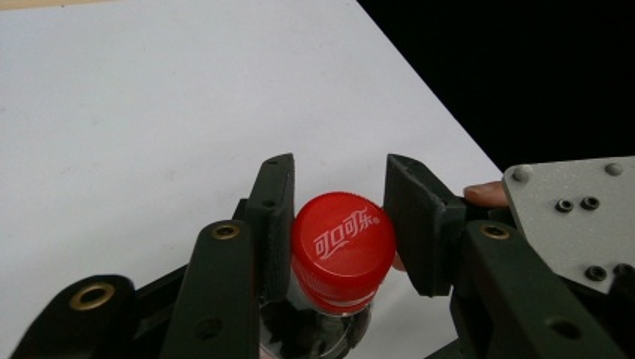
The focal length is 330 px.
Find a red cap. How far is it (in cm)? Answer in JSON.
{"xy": [342, 243], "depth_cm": 9.1}
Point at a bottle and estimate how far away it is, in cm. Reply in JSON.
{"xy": [313, 325], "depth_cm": 13.6}
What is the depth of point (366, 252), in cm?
9.1
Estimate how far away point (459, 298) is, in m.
0.078
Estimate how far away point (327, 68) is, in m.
0.423
